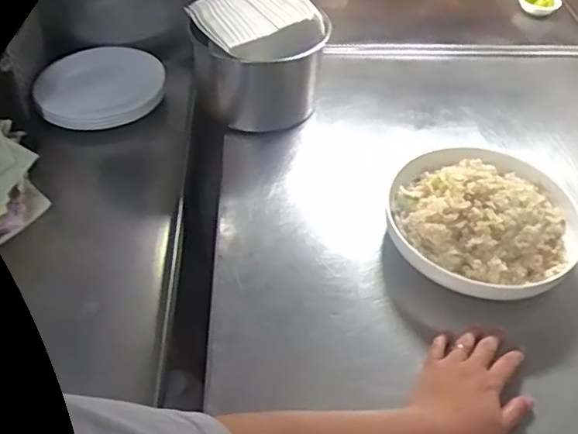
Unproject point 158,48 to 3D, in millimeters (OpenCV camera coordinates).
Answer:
(-221, -285, 1015)

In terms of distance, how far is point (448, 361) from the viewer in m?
0.580

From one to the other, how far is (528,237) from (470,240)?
6.4cm

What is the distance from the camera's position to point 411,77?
0.986 m

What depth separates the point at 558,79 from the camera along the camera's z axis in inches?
40.48

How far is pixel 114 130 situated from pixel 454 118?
0.503 m

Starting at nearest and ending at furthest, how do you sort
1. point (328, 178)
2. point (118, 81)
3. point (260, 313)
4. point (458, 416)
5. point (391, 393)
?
point (458, 416) → point (391, 393) → point (260, 313) → point (118, 81) → point (328, 178)

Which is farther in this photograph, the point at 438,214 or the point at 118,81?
the point at 118,81

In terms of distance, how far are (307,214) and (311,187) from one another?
0.228 feet

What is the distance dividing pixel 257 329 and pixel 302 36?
39.7 centimetres

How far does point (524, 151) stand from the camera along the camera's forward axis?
858 mm

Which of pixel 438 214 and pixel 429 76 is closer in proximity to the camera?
pixel 438 214

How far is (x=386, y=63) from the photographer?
984 millimetres

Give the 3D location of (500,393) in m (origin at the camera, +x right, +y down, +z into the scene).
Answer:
(0.198, 0.166, 0.563)

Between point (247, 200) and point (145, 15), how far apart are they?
413mm

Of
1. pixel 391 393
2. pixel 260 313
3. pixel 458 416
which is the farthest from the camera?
pixel 260 313

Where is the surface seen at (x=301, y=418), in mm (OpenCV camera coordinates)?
(9, 142, 421)

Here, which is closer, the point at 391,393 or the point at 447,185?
the point at 391,393

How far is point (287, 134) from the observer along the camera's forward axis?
33.75 inches

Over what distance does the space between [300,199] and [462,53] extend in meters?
0.379

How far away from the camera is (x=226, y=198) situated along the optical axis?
0.798 m

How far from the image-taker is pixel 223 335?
2.035 feet

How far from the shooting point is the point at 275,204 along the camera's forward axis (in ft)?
2.511
